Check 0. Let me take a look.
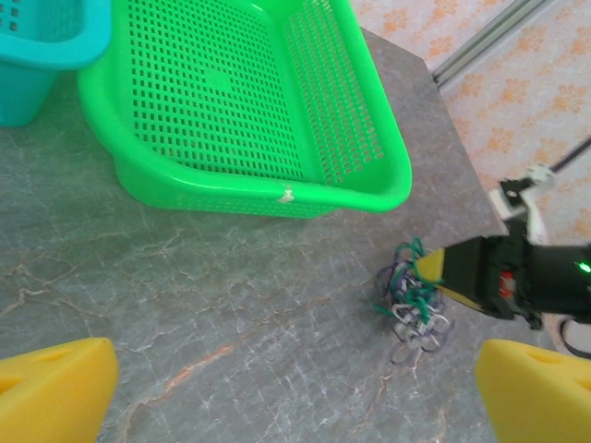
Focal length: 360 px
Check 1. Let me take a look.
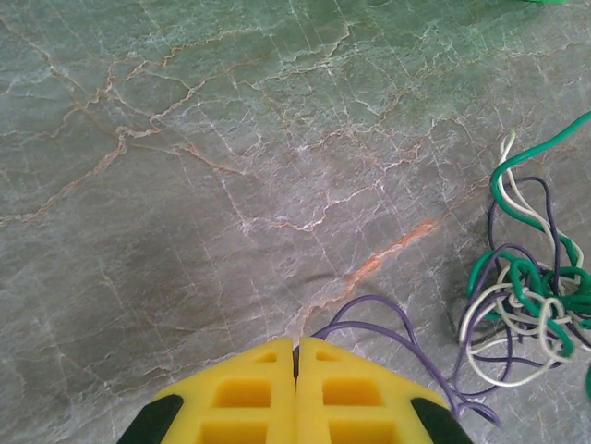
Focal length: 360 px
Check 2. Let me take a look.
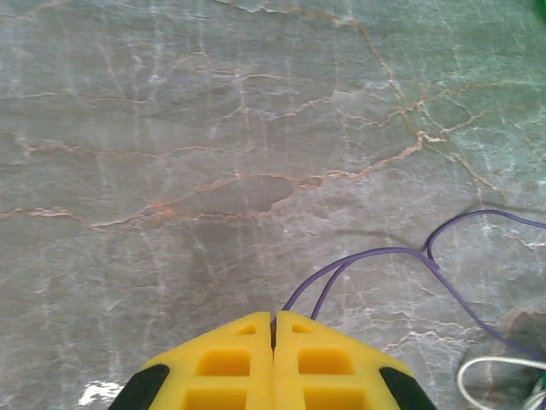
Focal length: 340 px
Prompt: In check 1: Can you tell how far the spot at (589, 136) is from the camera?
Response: 20.9 centimetres

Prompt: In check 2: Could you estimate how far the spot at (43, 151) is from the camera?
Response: 13.4 centimetres

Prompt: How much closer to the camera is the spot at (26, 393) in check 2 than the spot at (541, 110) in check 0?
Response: 53.3 centimetres

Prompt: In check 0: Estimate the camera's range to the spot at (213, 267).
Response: 28.7 centimetres

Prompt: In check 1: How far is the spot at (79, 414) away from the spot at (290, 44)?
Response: 15.5 centimetres

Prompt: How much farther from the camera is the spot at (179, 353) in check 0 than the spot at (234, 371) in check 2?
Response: 17.2 centimetres

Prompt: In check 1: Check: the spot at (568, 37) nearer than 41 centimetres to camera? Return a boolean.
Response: True

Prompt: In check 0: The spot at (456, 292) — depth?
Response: 31.5 centimetres

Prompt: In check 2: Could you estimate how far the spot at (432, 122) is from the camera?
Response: 15.9 centimetres

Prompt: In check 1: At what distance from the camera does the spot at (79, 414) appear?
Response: 11.6 centimetres

